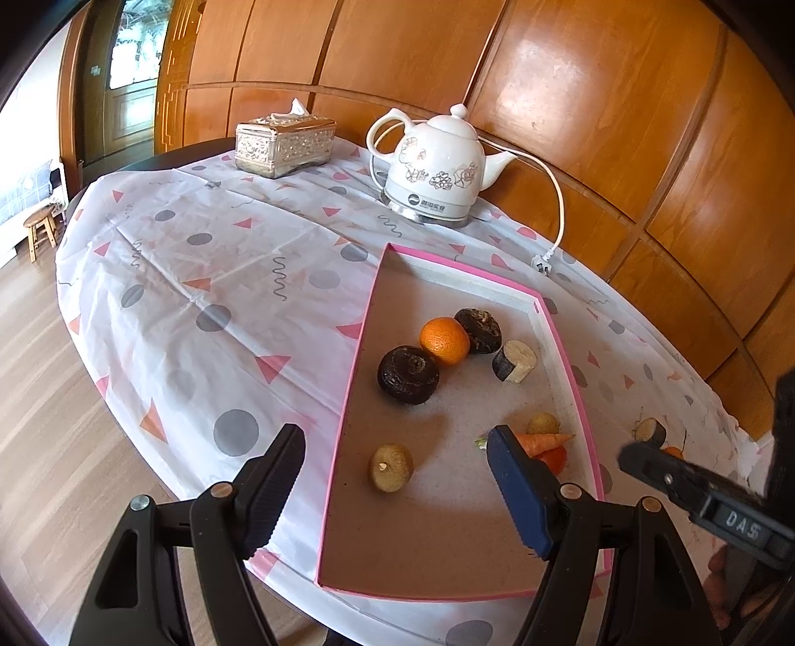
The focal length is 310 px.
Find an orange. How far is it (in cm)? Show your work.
Pixel: (442, 337)
Opposite edges: (425, 323), (465, 356)
Size in the image = sqrt((465 - 425)**2 + (356 - 323)**2) = 52 px
Real size ~ 3.8 cm
Distance = focal length * real size / size in the image = 310 * 3.8 / 52 = 22.7 cm
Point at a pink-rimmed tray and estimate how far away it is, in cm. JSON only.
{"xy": [442, 539], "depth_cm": 15.1}
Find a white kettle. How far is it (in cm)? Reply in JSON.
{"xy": [440, 167], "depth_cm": 37.2}
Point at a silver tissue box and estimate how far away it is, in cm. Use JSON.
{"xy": [277, 144], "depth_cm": 39.3}
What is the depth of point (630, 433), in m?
0.263
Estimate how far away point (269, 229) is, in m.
0.321
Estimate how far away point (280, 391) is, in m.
0.190
